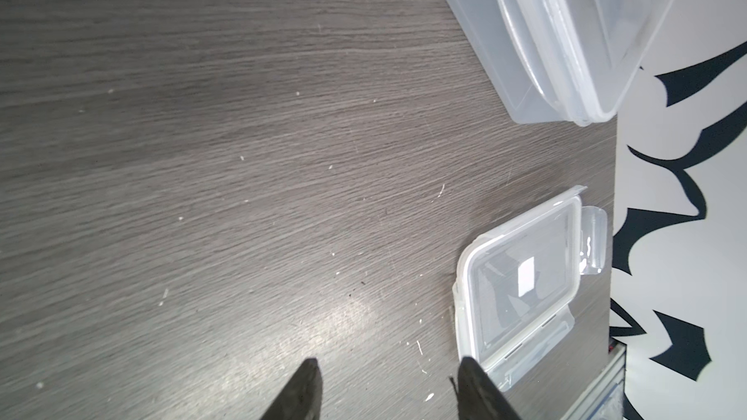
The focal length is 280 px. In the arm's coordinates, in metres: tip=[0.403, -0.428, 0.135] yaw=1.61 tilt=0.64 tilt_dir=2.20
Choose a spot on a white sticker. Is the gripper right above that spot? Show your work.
White sticker: pixel (522, 274)
Spot straight below the gripper: (297, 277)
Offset right in the image: about 0.255 m
Offset up in the image: about -0.042 m
Image right, in the arm's axes = (cos(yaw), sin(yaw)) = (cos(1.61), sin(1.61)) = (-0.039, 0.999)
Image up, in the arm's axes = (-sin(yaw), cos(yaw)) = (-0.999, -0.039)
Move = offset right * image right + offset up * image up = 0.255 * (-0.039, 0.999) + (-0.042) * (-0.999, -0.039) = (0.032, 0.256) m
New position = tip + move = (0.403, -0.428) + (0.032, 0.256) = (0.435, -0.172) m
Distance to move = sqrt(0.032^2 + 0.256^2) = 0.258 m
Lined up (within 0.02 m)? 0.258 >= 0.02, so no
